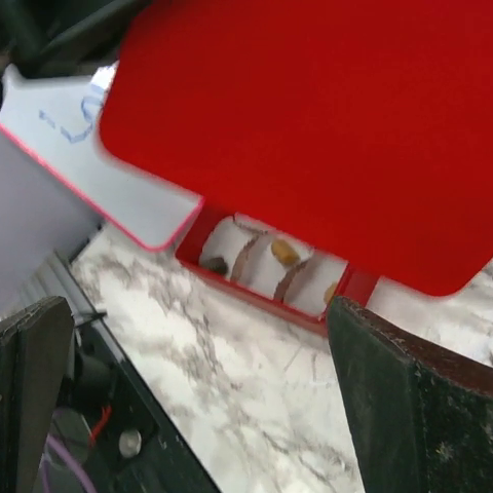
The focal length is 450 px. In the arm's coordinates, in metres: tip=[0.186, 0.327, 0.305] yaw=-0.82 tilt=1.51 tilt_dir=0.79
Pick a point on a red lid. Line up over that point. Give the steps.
Red lid: at (384, 123)
Spot straight below the gripper: (394, 455)
Offset right in the image ~ 0.072 m (measured parallel to the ground, though from here the point appears left of the landing spot)
Offset up in the image ~ 0.076 m
Image right, in the arm's axes = (cos(yaw), sin(yaw)) = (cos(-0.82), sin(-0.82)) = (0.682, -0.731)
Image up, in the arm's axes = (-sin(yaw), cos(yaw)) = (0.731, 0.682)
Move = offset right * image right + offset up * image up = 0.072 * (0.682, -0.731) + 0.076 * (0.731, 0.682) = (0.105, -0.001) m
New position = tip + move = (0.186, 0.327) + (0.105, -0.001) = (0.291, 0.326) m
Distance to move = sqrt(0.105**2 + (-0.001)**2) = 0.105 m
Lined up to begin with (within 0.02 m)? 0.105 >= 0.02, so no
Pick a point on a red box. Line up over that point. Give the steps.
Red box: at (356, 282)
Spot straight below the gripper: (394, 455)
Offset right in the image ~ 0.008 m (measured parallel to the ground, though from here the point appears left of the landing spot)
Offset up in the image ~ 0.135 m
Image right, in the arm's axes = (cos(yaw), sin(yaw)) = (cos(-0.82), sin(-0.82)) = (0.682, -0.731)
Image up, in the arm's axes = (-sin(yaw), cos(yaw)) = (0.731, 0.682)
Move = offset right * image right + offset up * image up = 0.008 * (0.682, -0.731) + 0.135 * (0.731, 0.682) = (0.104, 0.086) m
New position = tip + move = (0.186, 0.327) + (0.104, 0.086) = (0.290, 0.413) m
Distance to move = sqrt(0.104**2 + 0.086**2) = 0.135 m
Lined up to begin with (within 0.02 m)? 0.135 >= 0.02, so no
